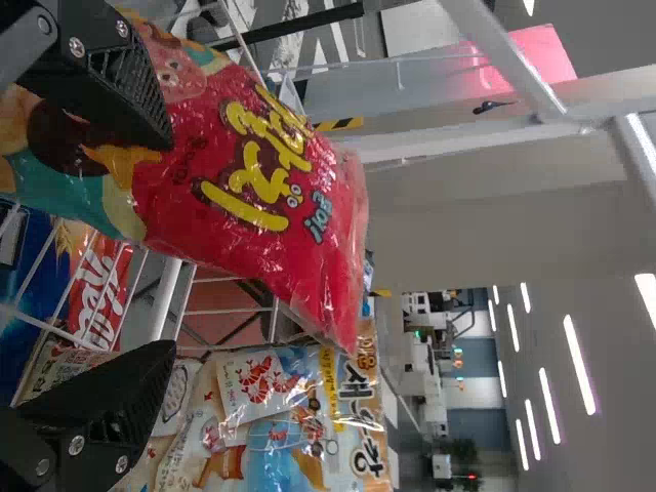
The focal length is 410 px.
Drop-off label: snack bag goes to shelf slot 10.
[request] Can you see whether the spot at [250, 254] or the spot at [120, 249] is farther from the camera?
[reply] The spot at [120, 249] is farther.
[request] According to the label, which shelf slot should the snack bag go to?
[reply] The snack bag should go to shelf slot 10.
[request] Can you estimate how far the spot at [120, 249] is from the point at pixel [278, 401]?
[reply] It's about 185 mm.
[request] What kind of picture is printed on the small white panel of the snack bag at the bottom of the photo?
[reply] It shows reddish-orange shrimp.
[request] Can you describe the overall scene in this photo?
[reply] A black gripper is around a shiny, mostly red snack bag with yellow lettering, and more colorful snack packages sit in a white wire rack. Behind them is a large indoor space with gray surfaces and bright strip lights, and the whole view appears turned on its side.
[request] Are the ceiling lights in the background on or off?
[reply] Switched on
